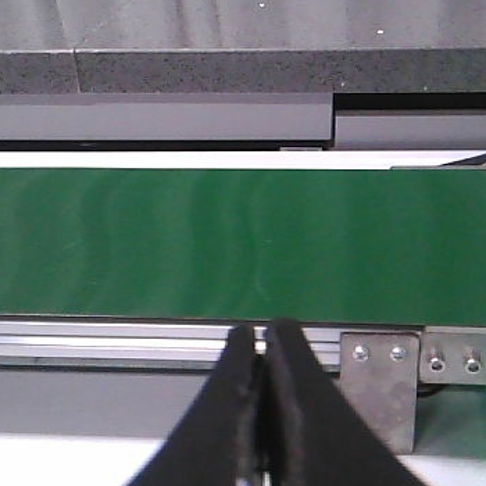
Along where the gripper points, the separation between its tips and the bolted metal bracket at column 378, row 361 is 151 mm.
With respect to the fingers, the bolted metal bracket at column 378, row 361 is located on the right.
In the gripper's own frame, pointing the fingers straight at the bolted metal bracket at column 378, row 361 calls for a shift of 47 mm to the right and 101 mm down.
